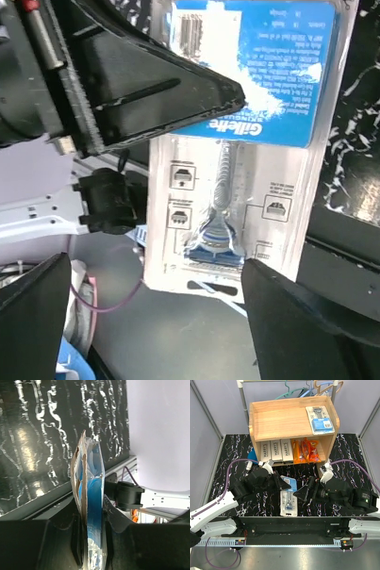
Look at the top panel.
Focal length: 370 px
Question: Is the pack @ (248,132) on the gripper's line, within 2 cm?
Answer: no

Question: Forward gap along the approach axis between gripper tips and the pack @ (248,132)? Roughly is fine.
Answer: 8 cm

